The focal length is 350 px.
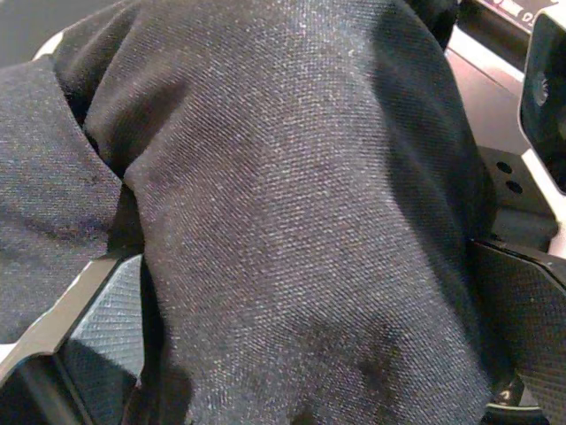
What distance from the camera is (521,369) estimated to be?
0.087 m

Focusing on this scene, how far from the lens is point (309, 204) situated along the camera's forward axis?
0.254 feet

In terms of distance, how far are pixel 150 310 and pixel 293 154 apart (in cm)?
5.8

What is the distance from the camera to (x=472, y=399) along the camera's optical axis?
0.267ft

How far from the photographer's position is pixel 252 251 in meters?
0.081

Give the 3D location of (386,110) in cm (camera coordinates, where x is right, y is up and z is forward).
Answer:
(2.7, 2.6, 8.5)

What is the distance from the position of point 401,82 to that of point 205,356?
0.085 meters

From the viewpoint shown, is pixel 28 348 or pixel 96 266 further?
pixel 96 266

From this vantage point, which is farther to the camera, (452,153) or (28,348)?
(452,153)

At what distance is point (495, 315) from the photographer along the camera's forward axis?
9.3 cm

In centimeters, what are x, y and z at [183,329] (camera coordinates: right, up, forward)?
(-2.4, -2.9, 8.8)

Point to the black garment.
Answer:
(292, 204)

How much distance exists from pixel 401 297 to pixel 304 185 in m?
0.034

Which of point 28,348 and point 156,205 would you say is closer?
point 28,348

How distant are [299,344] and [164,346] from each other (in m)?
0.037

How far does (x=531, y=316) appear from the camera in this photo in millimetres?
84

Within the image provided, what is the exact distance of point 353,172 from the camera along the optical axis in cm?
8.0

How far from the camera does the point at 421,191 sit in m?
0.086
